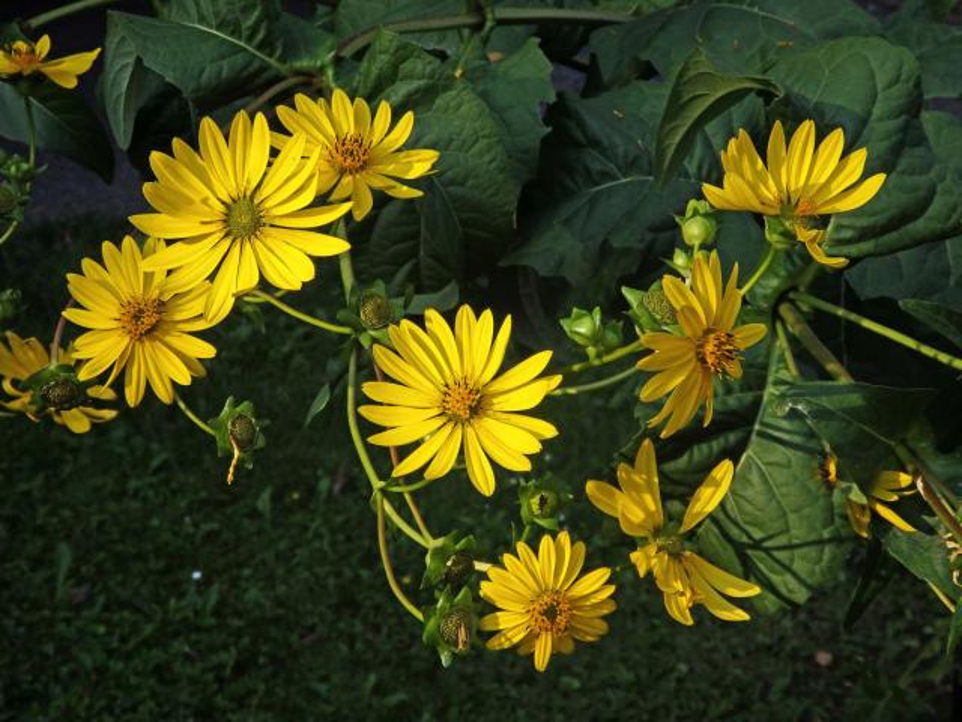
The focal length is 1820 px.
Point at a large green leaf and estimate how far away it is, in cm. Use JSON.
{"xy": [779, 507], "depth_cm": 66.9}
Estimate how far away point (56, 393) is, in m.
0.64
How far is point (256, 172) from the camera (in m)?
0.58
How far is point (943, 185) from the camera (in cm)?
66.6
